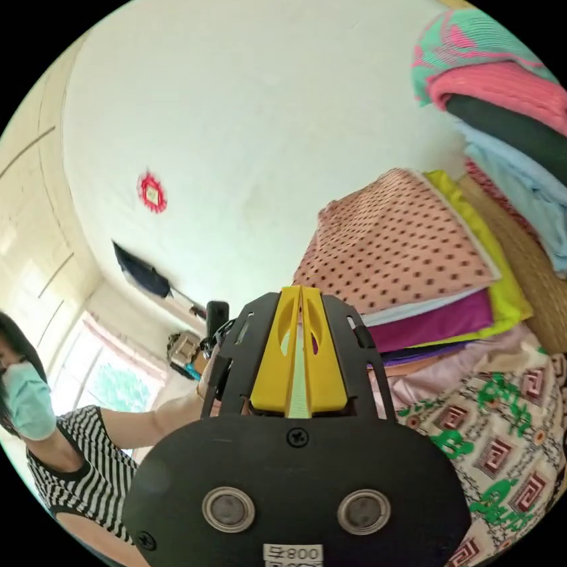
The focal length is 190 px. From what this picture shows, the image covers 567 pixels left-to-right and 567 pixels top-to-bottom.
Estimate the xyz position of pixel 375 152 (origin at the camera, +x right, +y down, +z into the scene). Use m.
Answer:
(0.310, -0.464, 0.519)

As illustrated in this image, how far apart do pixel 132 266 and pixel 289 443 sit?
2117 millimetres

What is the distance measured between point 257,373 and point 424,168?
798mm

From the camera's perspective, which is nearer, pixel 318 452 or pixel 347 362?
pixel 318 452

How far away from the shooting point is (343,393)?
59 millimetres

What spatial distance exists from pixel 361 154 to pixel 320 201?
255 millimetres

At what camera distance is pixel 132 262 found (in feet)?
5.097

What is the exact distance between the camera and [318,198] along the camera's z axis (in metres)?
0.723

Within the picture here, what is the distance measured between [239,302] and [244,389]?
1473 mm

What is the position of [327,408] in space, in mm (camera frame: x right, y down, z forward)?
(15, 44, 56)

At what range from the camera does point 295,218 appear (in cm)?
82.3

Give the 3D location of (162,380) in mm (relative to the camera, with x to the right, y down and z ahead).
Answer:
(-2354, 1796, 2889)

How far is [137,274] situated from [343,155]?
1.877m

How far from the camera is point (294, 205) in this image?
0.776 meters

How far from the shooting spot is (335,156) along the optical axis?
577 millimetres

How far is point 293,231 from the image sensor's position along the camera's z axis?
0.878m

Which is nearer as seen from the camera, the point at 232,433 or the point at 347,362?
the point at 232,433

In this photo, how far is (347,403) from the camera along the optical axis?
0.057 m

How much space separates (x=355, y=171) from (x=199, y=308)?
1.818 m

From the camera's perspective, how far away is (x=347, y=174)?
0.612m
